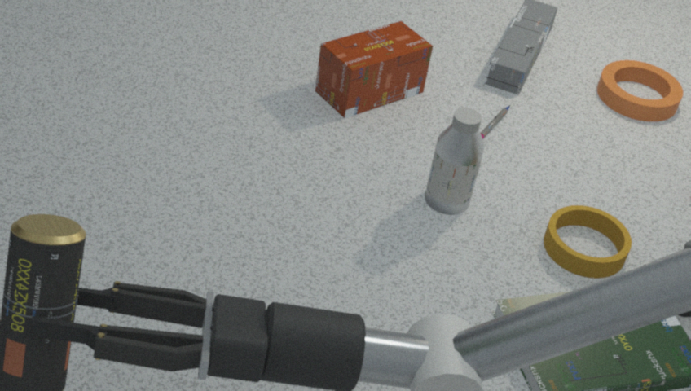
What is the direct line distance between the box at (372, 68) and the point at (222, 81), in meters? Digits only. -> 0.20
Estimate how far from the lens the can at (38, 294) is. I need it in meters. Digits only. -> 0.72
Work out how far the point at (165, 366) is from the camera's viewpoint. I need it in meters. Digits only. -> 0.72
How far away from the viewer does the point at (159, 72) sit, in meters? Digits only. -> 1.27
